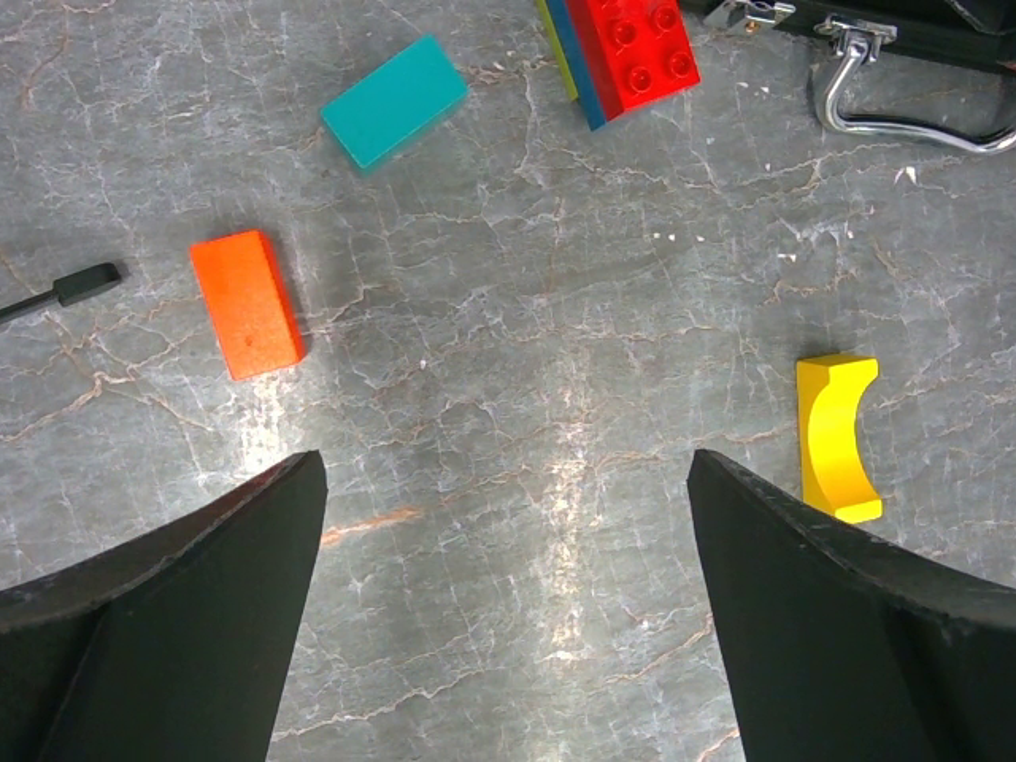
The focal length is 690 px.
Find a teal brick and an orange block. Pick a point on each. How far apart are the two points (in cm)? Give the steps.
Teal brick: at (394, 103), depth ~ 24.8 cm
Orange block: at (235, 265), depth ~ 24.5 cm
Gap across the image ~ 8.2 cm
Depth gap = 24.8 - 24.5 = 0.3 cm
Distance = sqrt(gap across the image**2 + depth gap**2) = sqrt(8.2**2 + 0.3**2) = 8.2 cm
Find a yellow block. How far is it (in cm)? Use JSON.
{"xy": [834, 377], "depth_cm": 30.4}
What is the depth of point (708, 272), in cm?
31.0
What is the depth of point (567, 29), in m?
0.265
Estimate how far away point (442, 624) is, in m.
0.307
